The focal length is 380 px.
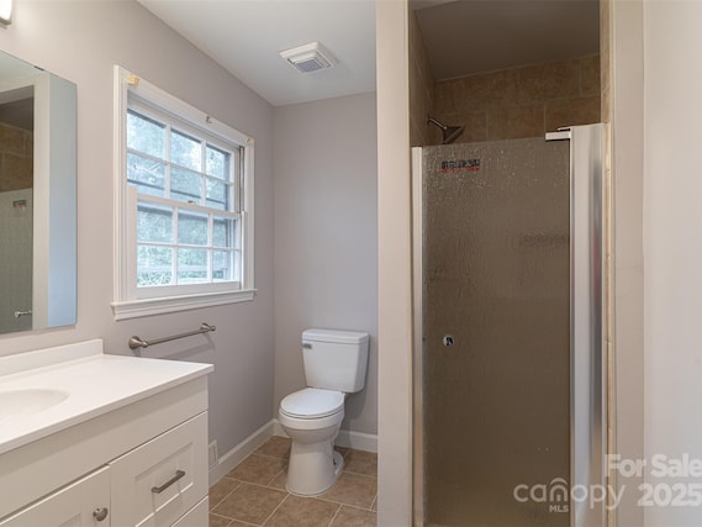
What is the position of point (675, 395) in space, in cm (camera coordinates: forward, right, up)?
(115, 96, -39)

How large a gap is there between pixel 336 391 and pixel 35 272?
1.63 meters

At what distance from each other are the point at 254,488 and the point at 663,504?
1761mm

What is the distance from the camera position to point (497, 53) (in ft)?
7.23

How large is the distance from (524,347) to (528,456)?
1.42ft

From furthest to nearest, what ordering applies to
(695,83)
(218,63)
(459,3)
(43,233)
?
(218,63) > (459,3) > (43,233) > (695,83)

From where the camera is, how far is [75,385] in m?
1.06

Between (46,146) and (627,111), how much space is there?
2050mm

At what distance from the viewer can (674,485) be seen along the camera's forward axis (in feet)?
3.81

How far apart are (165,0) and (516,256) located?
186 centimetres

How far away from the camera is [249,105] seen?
244 cm

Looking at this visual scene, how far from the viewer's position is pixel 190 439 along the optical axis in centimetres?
117

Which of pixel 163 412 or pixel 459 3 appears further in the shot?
pixel 459 3

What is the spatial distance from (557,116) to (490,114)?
375 millimetres

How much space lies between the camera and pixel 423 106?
2.03 meters

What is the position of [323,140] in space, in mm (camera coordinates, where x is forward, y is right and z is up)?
(2590, -192, 853)

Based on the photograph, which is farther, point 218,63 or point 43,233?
point 218,63

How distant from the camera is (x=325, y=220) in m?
2.59

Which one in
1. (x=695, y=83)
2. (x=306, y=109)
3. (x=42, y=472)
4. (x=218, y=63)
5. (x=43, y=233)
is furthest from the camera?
(x=306, y=109)

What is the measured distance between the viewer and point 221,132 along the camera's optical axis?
2.16 metres

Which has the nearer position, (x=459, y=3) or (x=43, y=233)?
(x=43, y=233)

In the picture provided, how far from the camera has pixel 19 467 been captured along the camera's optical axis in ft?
2.41

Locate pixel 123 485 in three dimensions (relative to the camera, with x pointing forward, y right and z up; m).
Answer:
(0.94, -0.59, -0.57)
